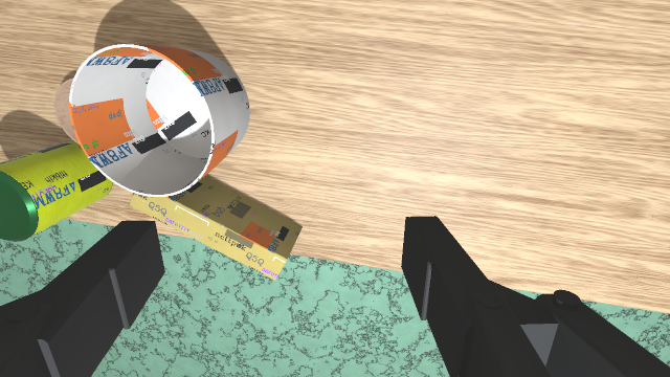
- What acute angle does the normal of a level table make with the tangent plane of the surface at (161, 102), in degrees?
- 90°
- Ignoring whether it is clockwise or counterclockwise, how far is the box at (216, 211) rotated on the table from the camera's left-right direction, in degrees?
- 27°
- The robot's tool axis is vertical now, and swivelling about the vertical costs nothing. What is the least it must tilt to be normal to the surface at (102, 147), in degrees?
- 88°
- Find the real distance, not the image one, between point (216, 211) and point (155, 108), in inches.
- 5.1 in
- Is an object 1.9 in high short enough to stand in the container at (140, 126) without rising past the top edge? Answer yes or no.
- yes
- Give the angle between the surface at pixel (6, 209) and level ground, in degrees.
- 0°
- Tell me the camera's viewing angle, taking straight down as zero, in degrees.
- 23°
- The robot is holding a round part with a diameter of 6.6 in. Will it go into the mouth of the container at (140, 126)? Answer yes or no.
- no
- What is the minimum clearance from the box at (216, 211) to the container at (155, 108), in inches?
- 0.3 in
